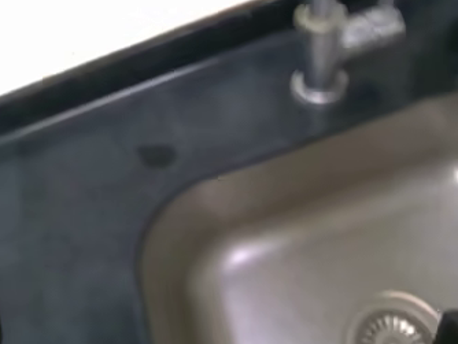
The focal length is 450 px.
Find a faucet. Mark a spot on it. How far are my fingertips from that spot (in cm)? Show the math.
Where the fingertips would meet: pixel (220, 301), depth ≈ 9.8 cm
Faucet: pixel (342, 37), depth ≈ 36.8 cm
Ahead = object depth - fingertip depth = 36.8 - 9.8 = 27.0 cm
Right of the fingertips ≈ 10.1 cm
Down from the fingertips ≈ -13.7 cm
Straight-line distance = sqrt(ahead^2 + right^2 + down^2) = sqrt(27.0^2 + 10.1^2 + (-13.7)^2) = 31.9 cm
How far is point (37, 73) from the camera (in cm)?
45.0
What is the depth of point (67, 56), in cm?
44.3
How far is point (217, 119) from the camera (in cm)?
43.8
